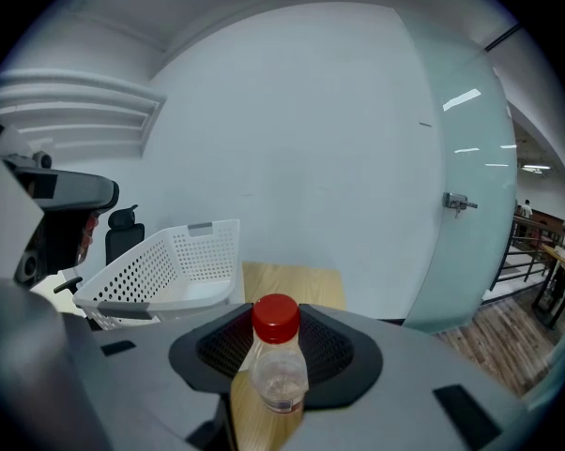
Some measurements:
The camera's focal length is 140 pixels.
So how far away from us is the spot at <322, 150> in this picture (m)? approximately 0.684 m
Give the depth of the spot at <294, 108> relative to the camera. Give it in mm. approximately 651 mm
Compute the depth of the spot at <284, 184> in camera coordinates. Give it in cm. approximately 77.9 cm
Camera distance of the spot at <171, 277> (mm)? approximately 358 mm
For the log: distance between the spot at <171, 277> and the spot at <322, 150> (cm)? approximately 84.6 cm
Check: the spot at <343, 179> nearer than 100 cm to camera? yep
